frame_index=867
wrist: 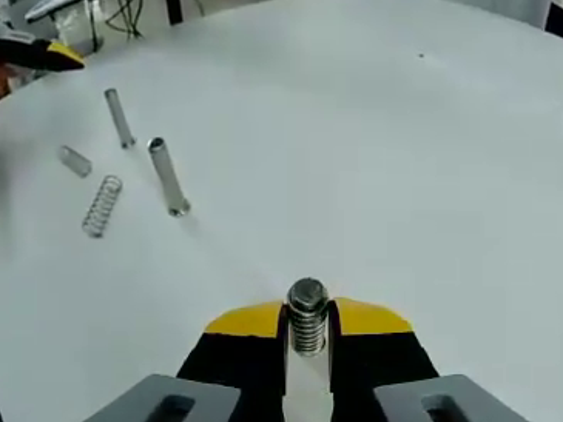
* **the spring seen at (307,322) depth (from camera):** 5 inches
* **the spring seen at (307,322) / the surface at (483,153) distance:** 9 inches
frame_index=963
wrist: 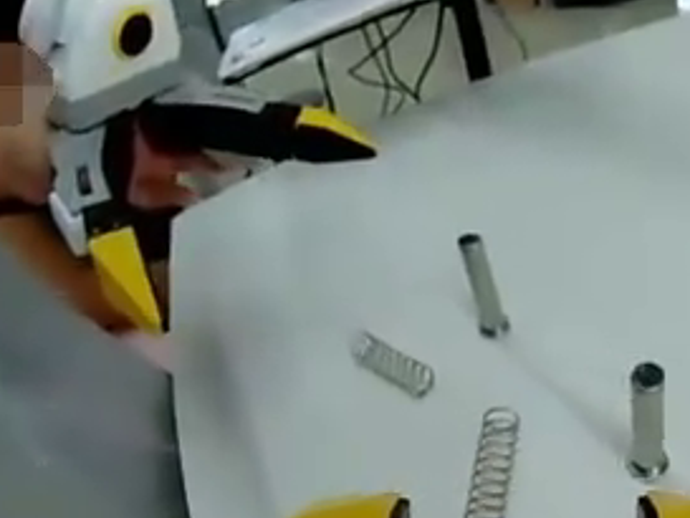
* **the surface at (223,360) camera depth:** 13 inches
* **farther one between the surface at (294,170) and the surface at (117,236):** The surface at (294,170)
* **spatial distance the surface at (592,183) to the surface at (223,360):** 11 inches
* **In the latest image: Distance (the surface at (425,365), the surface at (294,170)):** 14 inches
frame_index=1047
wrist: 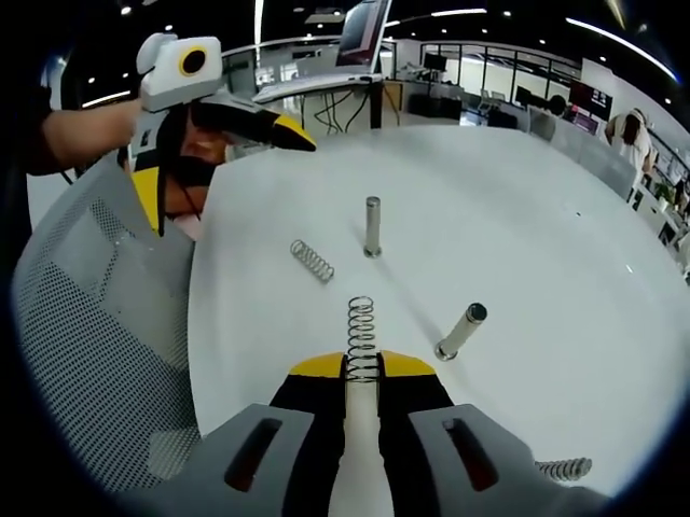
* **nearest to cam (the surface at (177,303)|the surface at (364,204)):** The surface at (177,303)
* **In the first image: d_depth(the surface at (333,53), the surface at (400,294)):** 10 inches
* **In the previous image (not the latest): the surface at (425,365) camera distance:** 10 inches
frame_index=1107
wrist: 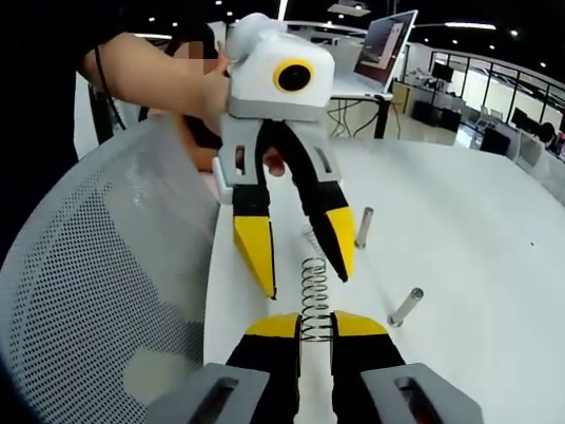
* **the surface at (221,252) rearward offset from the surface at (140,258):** 3 inches
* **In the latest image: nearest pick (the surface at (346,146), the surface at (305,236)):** The surface at (305,236)
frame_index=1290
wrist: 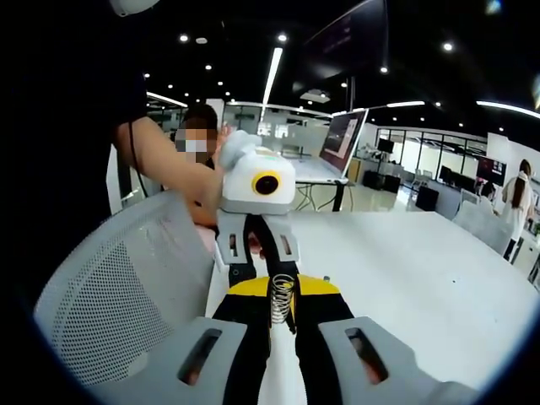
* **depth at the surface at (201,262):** 12 inches
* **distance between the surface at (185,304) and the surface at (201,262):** 4 inches
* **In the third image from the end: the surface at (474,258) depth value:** 8 inches
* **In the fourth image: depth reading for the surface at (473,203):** 14 inches
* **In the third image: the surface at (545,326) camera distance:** 6 inches
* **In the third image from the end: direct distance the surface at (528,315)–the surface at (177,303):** 13 inches
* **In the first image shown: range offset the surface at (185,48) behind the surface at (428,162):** 9 inches
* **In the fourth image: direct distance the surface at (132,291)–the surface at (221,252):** 5 inches
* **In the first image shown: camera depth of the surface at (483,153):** 10 inches
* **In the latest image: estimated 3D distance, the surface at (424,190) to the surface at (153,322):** 208 inches
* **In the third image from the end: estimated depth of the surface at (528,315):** 6 inches
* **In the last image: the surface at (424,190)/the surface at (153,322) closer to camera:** The surface at (153,322)
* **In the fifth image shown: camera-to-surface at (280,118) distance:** 208 inches
